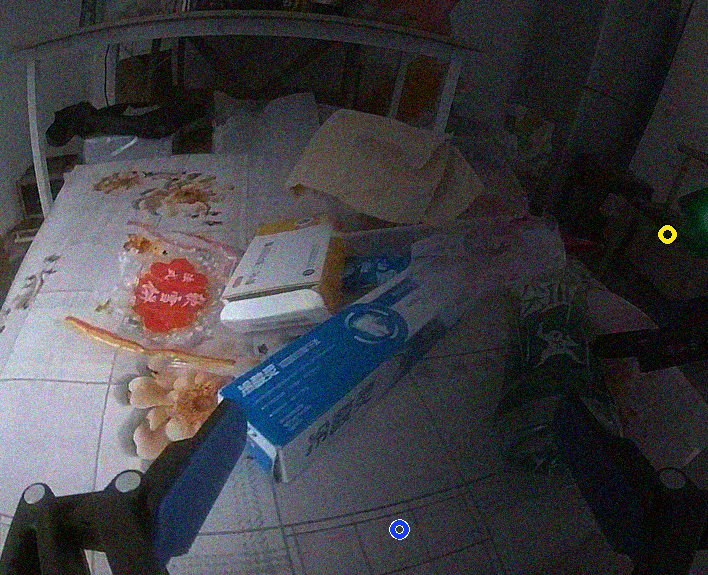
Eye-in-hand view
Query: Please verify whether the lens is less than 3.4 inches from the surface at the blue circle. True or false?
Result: False.
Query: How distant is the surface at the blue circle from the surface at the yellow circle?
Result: Close to 51.4 inches.
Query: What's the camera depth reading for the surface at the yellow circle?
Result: Close to 37.0 inches.
